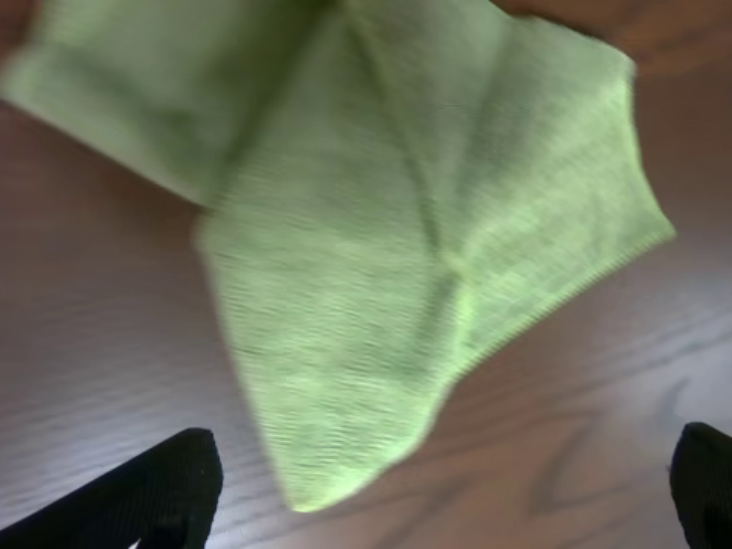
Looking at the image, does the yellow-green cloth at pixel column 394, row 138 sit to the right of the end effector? No
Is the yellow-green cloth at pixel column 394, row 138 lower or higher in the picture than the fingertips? Higher
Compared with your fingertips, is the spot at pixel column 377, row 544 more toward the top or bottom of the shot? Bottom
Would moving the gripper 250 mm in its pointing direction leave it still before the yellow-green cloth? No
